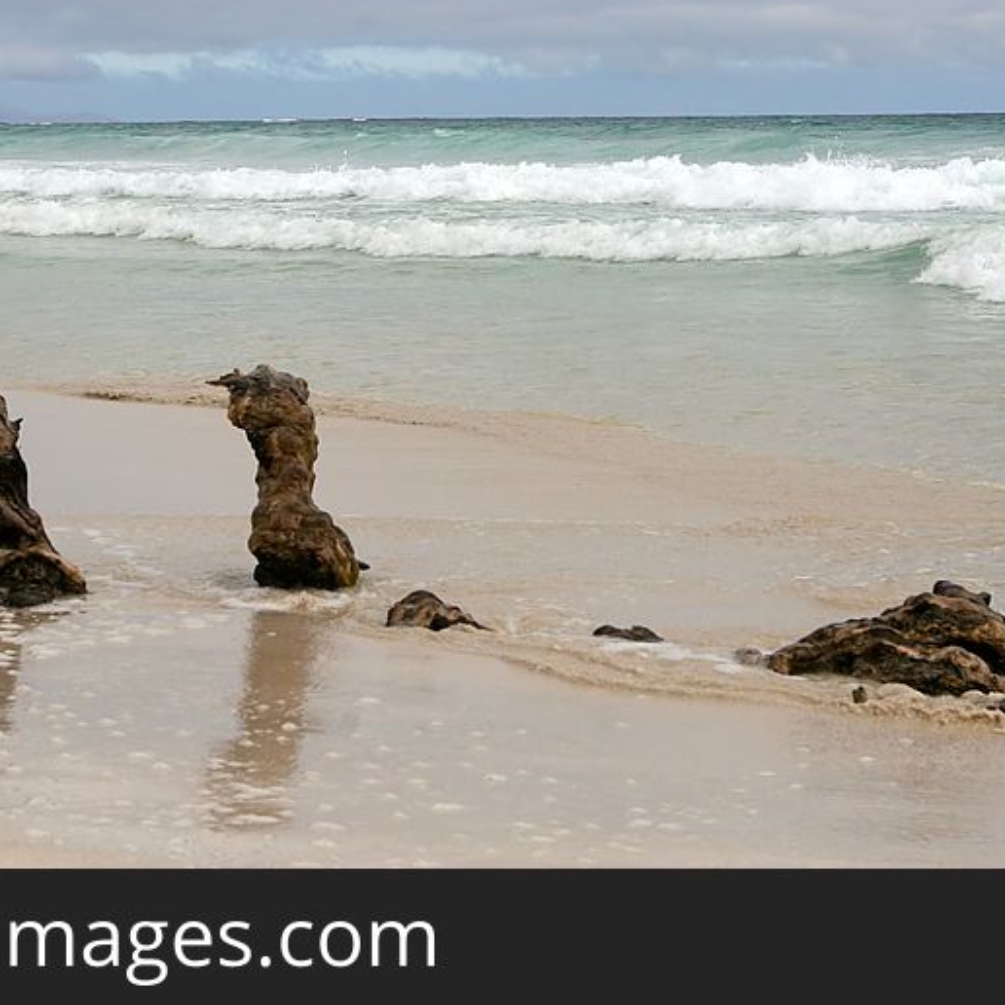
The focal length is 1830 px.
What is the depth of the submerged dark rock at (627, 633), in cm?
665.2
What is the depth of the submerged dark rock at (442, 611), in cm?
678.1
